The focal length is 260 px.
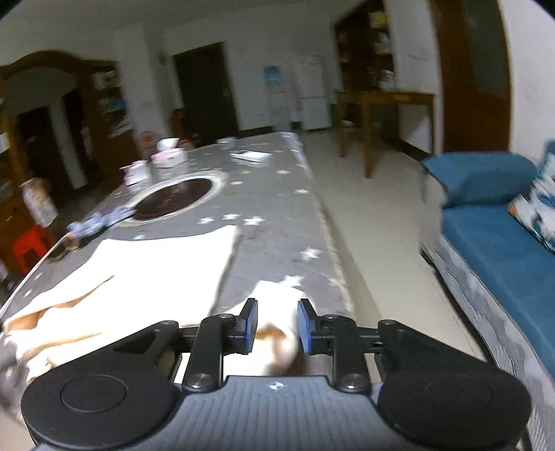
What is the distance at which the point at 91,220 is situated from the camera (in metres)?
0.539

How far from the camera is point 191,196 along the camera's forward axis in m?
0.597

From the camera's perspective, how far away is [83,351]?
0.710ft

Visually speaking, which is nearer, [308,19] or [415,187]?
[415,187]

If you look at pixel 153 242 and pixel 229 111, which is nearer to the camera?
pixel 153 242

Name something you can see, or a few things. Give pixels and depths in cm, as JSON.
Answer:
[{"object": "white remote", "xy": [250, 156], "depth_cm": 75.1}, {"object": "sofa", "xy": [494, 244], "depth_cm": 68.7}, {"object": "hotplate", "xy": [174, 198], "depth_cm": 61.4}]

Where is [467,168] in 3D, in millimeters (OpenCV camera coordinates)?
(782, -247, 853)

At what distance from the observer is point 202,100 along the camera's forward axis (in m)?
4.413

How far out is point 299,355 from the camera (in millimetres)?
182

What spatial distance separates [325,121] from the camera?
4.397 meters

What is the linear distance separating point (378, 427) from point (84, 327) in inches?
13.96

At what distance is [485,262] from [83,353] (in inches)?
39.41

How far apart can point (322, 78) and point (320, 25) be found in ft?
3.977

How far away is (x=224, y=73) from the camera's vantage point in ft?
13.889

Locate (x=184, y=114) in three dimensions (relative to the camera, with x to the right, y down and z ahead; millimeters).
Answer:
(-1746, -2120, 4407)

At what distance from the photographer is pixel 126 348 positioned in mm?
65

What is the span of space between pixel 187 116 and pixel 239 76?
4.068 feet

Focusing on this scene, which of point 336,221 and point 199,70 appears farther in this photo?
point 199,70
